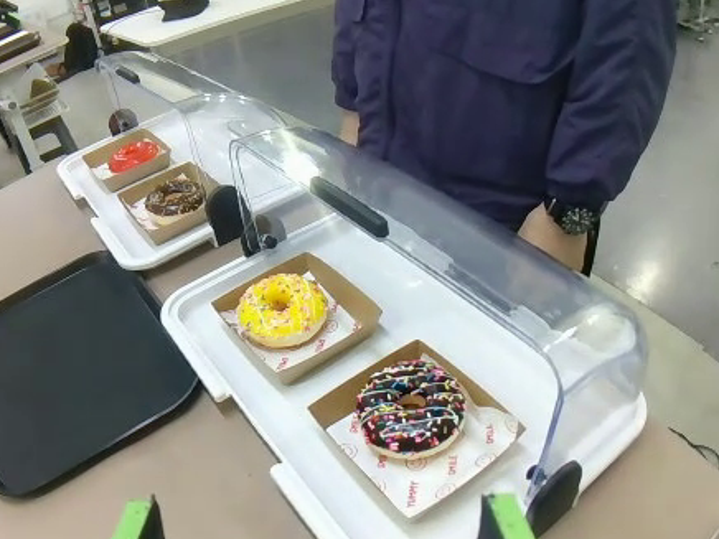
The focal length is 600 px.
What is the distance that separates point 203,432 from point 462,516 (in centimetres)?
25.8

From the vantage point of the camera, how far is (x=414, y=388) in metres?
0.48

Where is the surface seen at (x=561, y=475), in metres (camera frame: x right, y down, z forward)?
(0.131, 0.126, 0.352)

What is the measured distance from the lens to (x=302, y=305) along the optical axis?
0.58m

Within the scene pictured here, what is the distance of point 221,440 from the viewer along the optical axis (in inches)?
20.52

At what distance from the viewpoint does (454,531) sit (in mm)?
394

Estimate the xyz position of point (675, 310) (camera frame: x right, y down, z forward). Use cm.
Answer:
(89.5, 9.5, 154.3)

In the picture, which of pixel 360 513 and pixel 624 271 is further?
pixel 624 271

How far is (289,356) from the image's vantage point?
554 mm

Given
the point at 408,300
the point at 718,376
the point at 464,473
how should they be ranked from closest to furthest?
1. the point at 464,473
2. the point at 408,300
3. the point at 718,376

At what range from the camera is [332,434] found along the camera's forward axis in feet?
1.56

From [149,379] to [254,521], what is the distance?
8.60 inches

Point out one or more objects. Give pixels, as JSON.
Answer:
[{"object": "raised lid", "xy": [479, 271]}]

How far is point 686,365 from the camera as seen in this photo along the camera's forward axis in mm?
1365

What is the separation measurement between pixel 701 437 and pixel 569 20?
1.08 meters

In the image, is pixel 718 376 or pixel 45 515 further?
pixel 718 376

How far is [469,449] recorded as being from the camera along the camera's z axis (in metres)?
0.43

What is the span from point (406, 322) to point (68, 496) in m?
0.37
